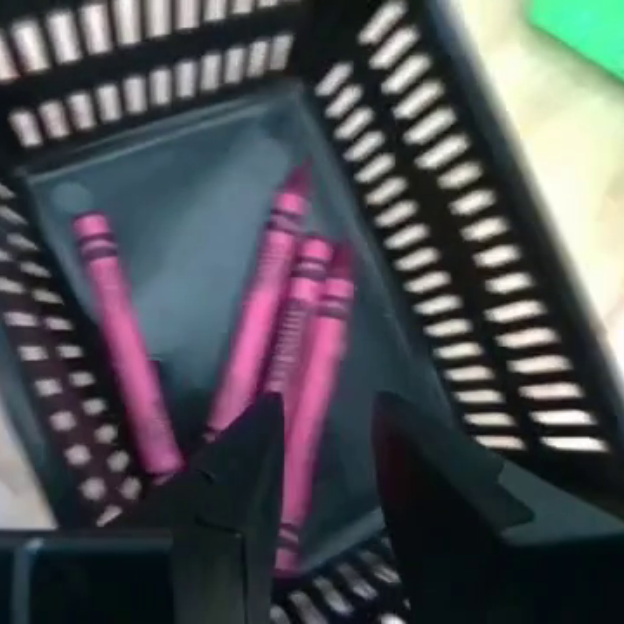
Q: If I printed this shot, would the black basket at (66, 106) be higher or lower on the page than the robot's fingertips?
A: higher
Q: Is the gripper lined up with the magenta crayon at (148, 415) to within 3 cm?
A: no
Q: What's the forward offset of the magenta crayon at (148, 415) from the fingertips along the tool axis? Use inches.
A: 1.1 in
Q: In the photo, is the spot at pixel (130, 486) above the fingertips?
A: no
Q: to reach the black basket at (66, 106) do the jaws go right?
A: no
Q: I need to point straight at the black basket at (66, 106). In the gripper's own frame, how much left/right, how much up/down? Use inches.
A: 2.5 in to the left; 2.2 in up
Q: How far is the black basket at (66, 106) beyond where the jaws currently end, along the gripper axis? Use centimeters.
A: 4.6 cm
